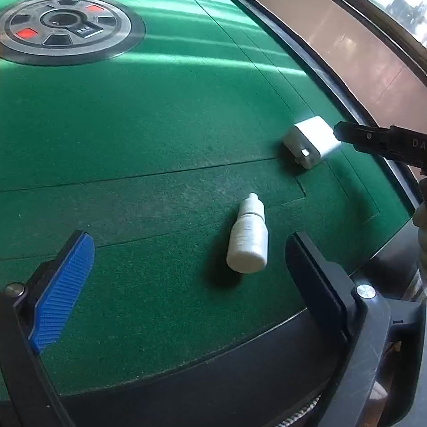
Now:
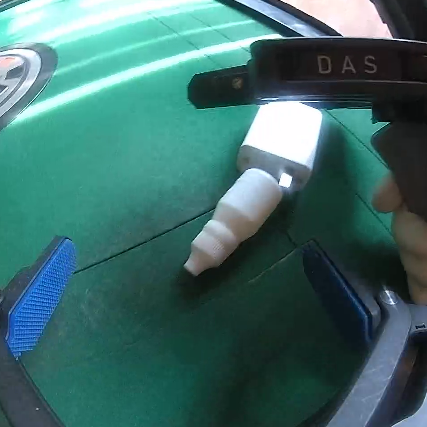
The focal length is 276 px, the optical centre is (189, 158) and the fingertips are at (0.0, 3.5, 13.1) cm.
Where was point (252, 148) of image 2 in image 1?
[296, 130]
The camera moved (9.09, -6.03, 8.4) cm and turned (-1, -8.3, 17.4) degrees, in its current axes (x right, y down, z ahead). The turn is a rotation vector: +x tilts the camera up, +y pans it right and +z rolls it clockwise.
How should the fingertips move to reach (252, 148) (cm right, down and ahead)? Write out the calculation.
In image 1: (296, 130)
Lens distortion: too large to triangulate
Depth ≈ 16.1 cm
Right of the camera = (x - centre x) * depth / focal length = (252 - 189) * 16.1 / 276 = 3.7 cm
Down from the camera = (y - centre y) * depth / focal length = (148 - 158) * 16.1 / 276 = -0.6 cm
Offset = (right, down, depth) - fingertips = (3.7, -0.6, 16.1) - (0.0, 3.5, 13.1) = (3.7, -4.1, 3.0) cm
If I closed now, would that point be between the fingertips? no
